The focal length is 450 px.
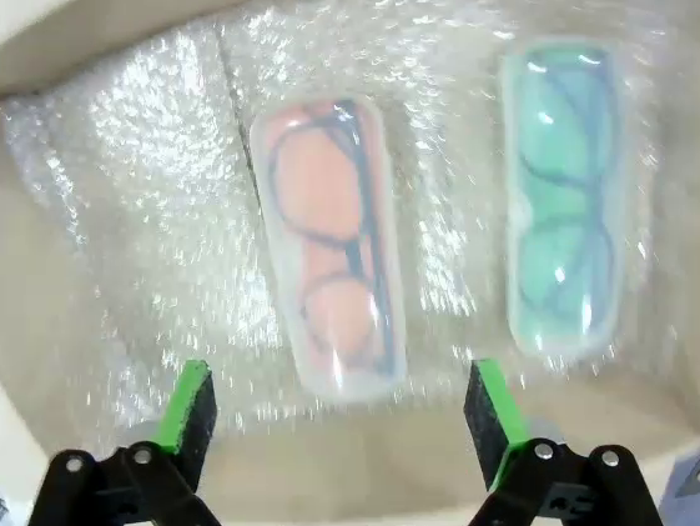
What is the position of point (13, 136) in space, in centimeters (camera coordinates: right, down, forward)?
(-18.8, -7.0, 19.4)

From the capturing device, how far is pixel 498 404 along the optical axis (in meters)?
0.113

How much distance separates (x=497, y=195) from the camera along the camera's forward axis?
21.8 cm

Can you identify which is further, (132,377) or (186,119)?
(132,377)

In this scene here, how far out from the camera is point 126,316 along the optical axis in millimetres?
256

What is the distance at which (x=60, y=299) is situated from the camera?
0.224 metres

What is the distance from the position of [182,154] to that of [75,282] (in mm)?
104

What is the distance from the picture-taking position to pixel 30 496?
0.693 feet

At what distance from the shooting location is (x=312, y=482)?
0.223 m

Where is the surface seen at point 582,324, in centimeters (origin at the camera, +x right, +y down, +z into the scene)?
(12.3, 3.2, 21.6)

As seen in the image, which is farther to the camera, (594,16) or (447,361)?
(447,361)

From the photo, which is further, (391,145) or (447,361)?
(447,361)

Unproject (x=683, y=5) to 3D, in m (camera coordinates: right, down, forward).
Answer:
(0.154, -0.118, 0.141)

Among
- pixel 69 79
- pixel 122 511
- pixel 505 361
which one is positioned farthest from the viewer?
pixel 505 361

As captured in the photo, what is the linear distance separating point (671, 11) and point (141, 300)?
0.332 metres

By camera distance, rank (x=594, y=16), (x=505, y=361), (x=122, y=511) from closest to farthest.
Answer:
(x=122, y=511) < (x=594, y=16) < (x=505, y=361)

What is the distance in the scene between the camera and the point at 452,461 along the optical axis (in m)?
0.215

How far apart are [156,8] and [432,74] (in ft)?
0.426

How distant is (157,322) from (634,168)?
0.287 metres

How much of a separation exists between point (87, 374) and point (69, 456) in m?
0.173

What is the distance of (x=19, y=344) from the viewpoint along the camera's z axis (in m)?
0.189

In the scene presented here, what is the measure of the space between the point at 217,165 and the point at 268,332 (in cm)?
10.0

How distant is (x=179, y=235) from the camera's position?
23.9 centimetres
